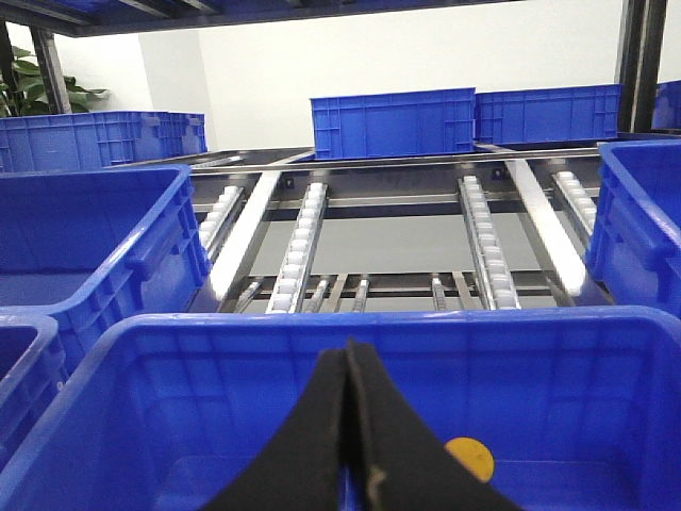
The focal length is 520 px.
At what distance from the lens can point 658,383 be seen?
38.6cm

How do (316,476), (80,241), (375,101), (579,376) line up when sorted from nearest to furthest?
(316,476)
(579,376)
(80,241)
(375,101)

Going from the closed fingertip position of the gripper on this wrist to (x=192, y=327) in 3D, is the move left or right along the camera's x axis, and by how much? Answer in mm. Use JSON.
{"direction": "left", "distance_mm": 119}

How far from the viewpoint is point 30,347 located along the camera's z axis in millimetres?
414

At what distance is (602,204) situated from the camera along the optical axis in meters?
0.652

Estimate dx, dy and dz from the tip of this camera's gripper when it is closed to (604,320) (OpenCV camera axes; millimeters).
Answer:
(192, 25, 269)

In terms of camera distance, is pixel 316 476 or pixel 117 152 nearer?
pixel 316 476

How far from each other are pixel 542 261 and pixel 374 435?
74.1 centimetres

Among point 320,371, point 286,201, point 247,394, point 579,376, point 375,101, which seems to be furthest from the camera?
point 375,101

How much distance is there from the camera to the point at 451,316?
0.398 metres

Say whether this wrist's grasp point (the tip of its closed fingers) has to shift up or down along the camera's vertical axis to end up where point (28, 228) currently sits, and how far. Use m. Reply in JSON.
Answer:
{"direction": "up", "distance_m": 0.054}

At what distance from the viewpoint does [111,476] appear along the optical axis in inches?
15.61

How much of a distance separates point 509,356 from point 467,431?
0.291 feet

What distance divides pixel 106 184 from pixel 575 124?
1.521 metres

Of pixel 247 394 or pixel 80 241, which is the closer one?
pixel 247 394

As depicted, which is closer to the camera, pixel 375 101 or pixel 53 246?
pixel 53 246

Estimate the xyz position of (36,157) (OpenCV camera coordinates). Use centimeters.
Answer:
(-85.7, -24.6, 150.9)

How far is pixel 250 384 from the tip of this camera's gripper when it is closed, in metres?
0.348

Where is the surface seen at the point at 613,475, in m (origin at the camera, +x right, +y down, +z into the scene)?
(0.233, 0.196, 0.446)

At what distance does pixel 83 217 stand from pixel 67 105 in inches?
61.01

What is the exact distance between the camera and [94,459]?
1.233 ft

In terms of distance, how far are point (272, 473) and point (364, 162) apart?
3.413 feet

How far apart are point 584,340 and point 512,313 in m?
0.056

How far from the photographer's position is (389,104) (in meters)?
1.407

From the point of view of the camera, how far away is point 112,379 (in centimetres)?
40.4

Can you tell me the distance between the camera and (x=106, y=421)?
0.395m

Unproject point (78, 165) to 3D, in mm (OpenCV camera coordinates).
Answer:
(-735, -221, 1499)
